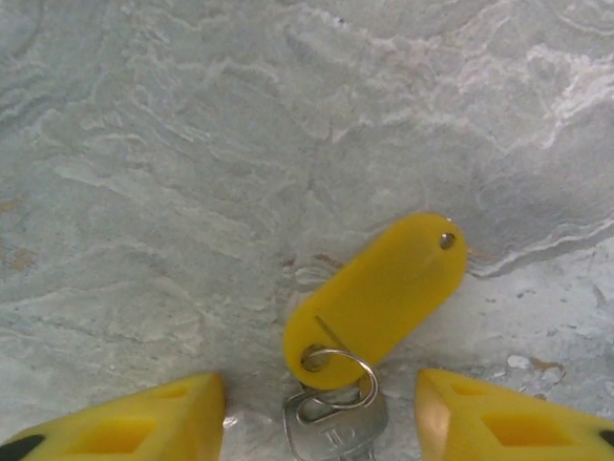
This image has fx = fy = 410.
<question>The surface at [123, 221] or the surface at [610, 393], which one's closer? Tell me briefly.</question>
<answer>The surface at [123, 221].</answer>
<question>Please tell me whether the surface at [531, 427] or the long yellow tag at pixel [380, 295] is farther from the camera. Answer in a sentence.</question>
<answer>The long yellow tag at pixel [380, 295] is more distant.</answer>
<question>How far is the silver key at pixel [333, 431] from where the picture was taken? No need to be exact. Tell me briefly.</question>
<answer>Looks like 10 centimeters.</answer>
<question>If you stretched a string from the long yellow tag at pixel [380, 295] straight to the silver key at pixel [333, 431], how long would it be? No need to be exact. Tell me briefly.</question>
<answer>4 centimeters</answer>
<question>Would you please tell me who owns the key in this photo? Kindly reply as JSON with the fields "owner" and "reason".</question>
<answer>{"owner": null, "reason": "The photo can't show who owns the key."}</answer>
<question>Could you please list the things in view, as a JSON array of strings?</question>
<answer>["key", "key tag", "metal ring", "gripper fingers", "stone-like surface"]</answer>
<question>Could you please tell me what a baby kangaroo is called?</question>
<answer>A baby kangaroo is called a joey.</answer>
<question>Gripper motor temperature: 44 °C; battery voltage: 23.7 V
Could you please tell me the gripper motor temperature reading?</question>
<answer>The gripper motor temperature is 44 °C.</answer>
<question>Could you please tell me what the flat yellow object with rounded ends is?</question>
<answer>It is a plastic key tag.</answer>
